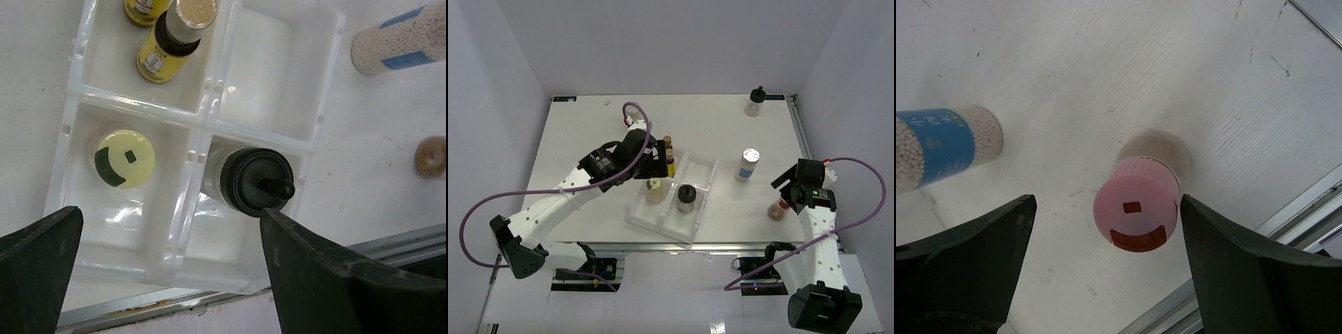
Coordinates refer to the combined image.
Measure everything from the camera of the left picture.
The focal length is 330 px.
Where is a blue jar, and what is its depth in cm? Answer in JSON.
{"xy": [406, 37], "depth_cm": 34.2}
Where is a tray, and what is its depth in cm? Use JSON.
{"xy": [279, 65], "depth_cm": 39.4}
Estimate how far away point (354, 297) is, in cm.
6.8
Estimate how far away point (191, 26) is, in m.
0.208
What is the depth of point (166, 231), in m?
0.316
